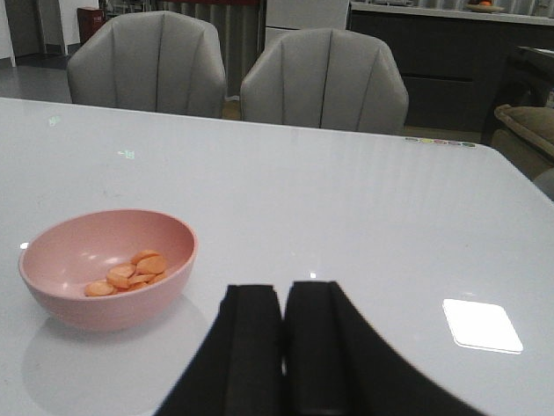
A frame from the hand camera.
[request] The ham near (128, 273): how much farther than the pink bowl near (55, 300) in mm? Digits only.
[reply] 88
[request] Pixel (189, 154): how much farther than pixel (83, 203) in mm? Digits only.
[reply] 181
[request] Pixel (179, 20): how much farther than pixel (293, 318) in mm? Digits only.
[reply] 1246
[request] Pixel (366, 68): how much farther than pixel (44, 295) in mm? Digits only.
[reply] 936
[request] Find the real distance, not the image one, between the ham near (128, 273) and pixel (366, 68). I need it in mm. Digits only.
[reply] 1041
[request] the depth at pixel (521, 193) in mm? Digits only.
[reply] 688
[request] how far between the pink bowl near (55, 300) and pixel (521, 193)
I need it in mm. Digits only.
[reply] 665
